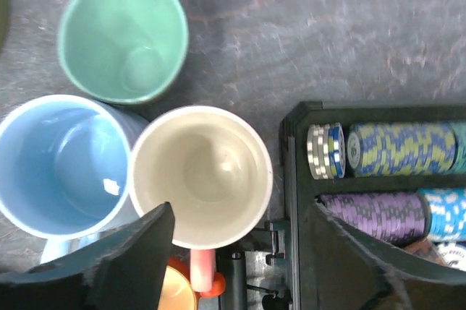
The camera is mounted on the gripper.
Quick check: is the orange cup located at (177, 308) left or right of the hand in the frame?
left
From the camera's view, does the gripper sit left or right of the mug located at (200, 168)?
right
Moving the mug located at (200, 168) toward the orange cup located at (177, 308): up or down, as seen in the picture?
down
